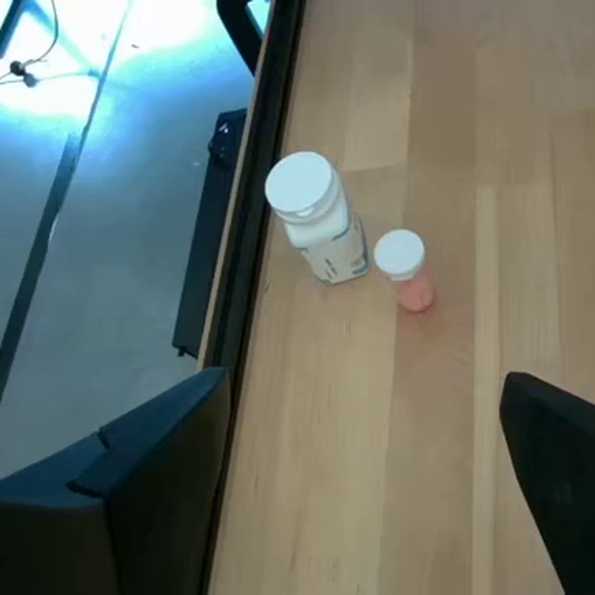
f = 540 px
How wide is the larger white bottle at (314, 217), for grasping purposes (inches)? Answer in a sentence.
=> A gripper closing on the larger white bottle at (314, 217) needs an opening of about 1.5 in.
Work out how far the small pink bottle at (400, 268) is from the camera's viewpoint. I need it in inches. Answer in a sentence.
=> In camera coordinates, the small pink bottle at (400, 268) has a depth of 11.0 in.
